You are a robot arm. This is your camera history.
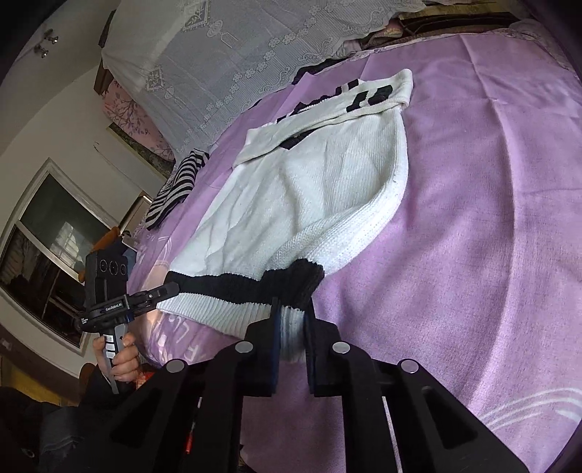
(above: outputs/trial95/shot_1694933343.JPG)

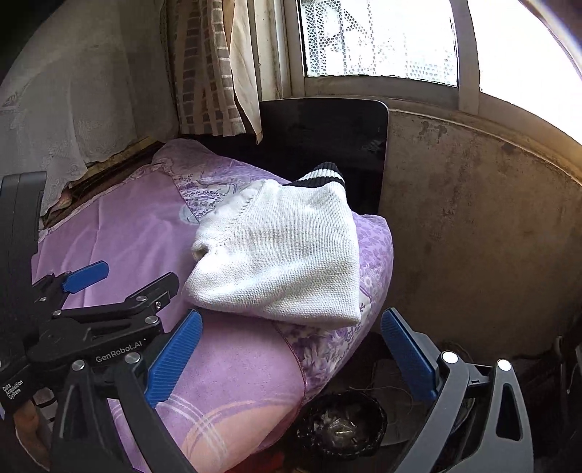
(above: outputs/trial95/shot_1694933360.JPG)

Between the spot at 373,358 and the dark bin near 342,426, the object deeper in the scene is the spot at 373,358.
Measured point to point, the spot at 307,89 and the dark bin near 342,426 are one hundred thirteen centimetres apart.
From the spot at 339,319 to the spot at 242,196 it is twenty-one centimetres.
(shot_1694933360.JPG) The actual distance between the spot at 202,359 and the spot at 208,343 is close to two centimetres.
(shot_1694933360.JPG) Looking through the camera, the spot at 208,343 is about eighteen centimetres away.
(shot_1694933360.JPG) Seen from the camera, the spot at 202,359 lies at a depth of seventeen centimetres.
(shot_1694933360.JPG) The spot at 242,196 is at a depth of thirty centimetres.
